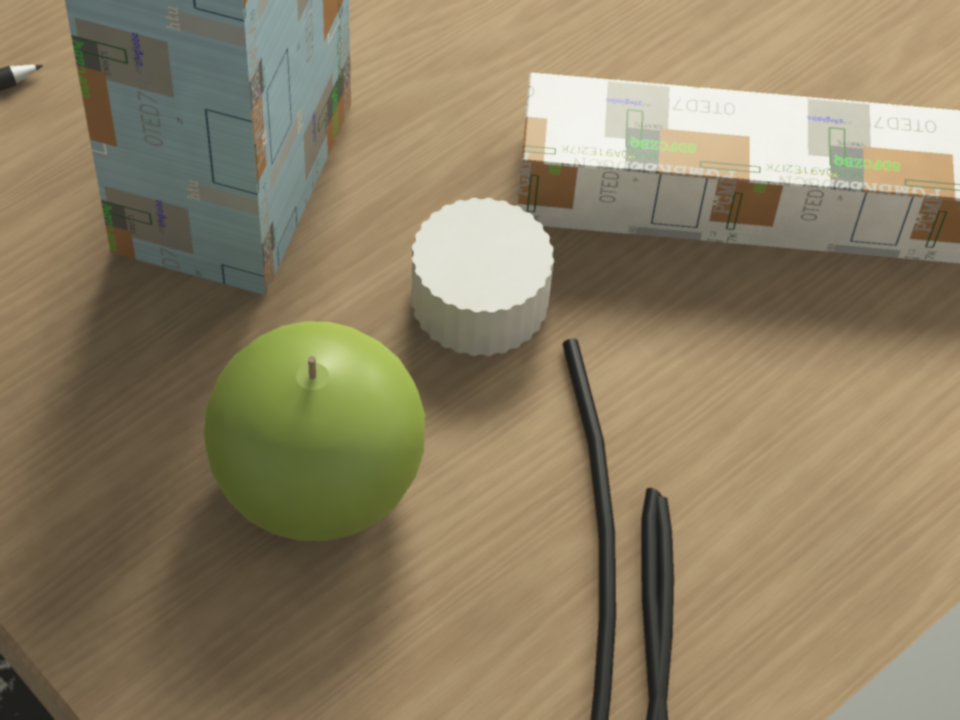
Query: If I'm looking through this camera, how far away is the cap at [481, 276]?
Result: ~29.5 inches
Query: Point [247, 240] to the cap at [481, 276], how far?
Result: ~3.4 inches
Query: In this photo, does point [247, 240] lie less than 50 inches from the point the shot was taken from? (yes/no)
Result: yes
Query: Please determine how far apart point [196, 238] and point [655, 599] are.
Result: ~8.4 inches
